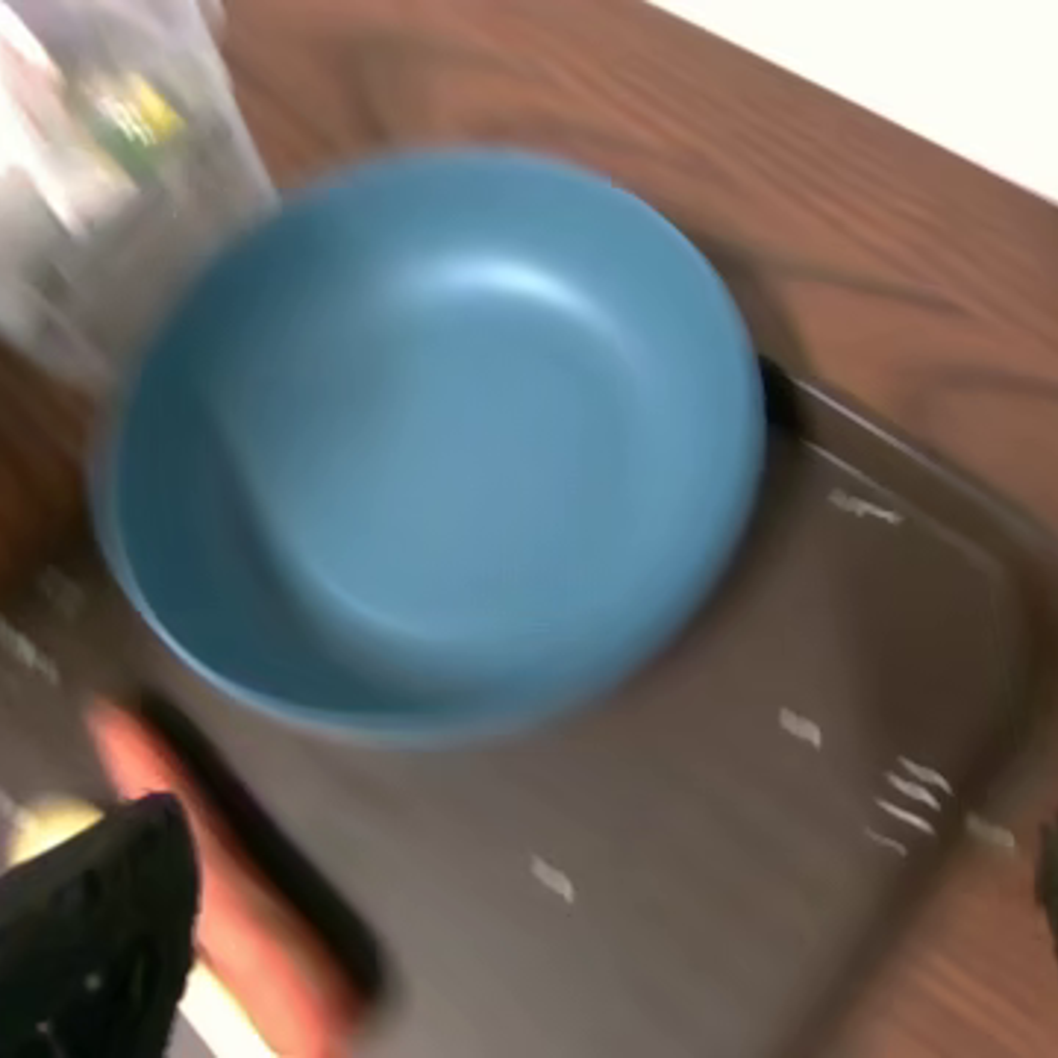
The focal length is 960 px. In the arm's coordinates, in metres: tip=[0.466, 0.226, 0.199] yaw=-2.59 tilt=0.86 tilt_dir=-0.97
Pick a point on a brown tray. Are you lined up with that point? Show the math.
Brown tray: pixel (633, 880)
Spot straight below the gripper: (640, 932)
Gap right in the picture ≈ -0.003 m
Gap up in the picture ≈ 0.015 m
Picture right, in the arm's axes = (cos(yaw), sin(yaw)) = (cos(-2.59), sin(-2.59)) = (-0.852, -0.524)
Picture up, in the arm's axes = (-sin(yaw), cos(yaw)) = (0.524, -0.852)
Move = gap right · picture right + gap up · picture up = -0.003 · (-0.852, -0.524) + 0.015 · (0.524, -0.852) = (0.010, -0.011) m
Target = tip + move = (0.466, 0.226) + (0.010, -0.011) = (0.476, 0.215) m
Length of the move = √(0.010² + (-0.011)²) = 0.015 m
Lined up (within 0.02 m)? 0.015 < 0.02, so yes
